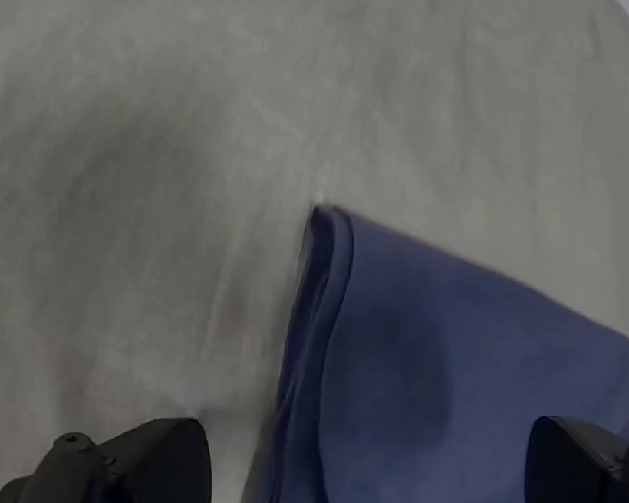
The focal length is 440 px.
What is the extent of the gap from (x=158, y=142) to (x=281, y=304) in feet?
0.20

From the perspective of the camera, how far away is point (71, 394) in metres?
0.10

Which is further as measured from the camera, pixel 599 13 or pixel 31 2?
pixel 599 13

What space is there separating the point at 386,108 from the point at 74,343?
0.15 metres

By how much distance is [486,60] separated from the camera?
0.809ft

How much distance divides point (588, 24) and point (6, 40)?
63.5 centimetres

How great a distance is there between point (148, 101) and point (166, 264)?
5.2cm

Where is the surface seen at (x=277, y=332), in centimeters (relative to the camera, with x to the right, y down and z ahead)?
(-1.1, 2.4, 12.8)

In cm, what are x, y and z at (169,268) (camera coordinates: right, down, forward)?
(-4.0, 0.5, 11.7)

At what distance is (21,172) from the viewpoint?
10.1cm

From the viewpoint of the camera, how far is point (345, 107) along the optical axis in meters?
0.17

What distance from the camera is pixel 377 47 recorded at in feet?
0.62

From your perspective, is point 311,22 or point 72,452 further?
point 311,22

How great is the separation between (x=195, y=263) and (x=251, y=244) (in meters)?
0.02

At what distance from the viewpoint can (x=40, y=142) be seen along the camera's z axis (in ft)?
0.34

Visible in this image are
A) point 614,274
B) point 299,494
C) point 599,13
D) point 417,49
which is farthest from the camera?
point 599,13

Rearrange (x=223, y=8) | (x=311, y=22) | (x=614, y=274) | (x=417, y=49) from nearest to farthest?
(x=223, y=8) < (x=311, y=22) < (x=417, y=49) < (x=614, y=274)

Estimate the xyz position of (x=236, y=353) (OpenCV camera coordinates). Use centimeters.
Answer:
(-2.2, 2.9, 12.0)

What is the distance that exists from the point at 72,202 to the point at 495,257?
178 millimetres

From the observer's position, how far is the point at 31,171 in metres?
0.10

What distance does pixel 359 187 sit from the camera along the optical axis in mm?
161

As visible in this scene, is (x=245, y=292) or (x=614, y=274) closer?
(x=245, y=292)

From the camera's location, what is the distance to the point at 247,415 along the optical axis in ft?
0.38
